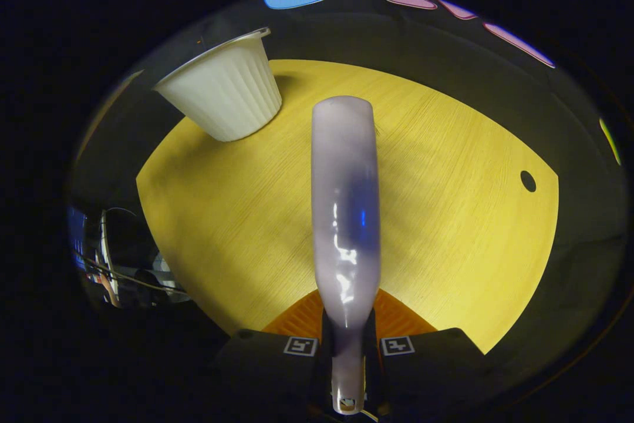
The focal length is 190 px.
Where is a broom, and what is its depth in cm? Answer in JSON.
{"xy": [344, 205], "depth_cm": 9.4}
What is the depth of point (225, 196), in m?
0.251
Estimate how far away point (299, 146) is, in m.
0.261
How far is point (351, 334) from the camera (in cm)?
9.3
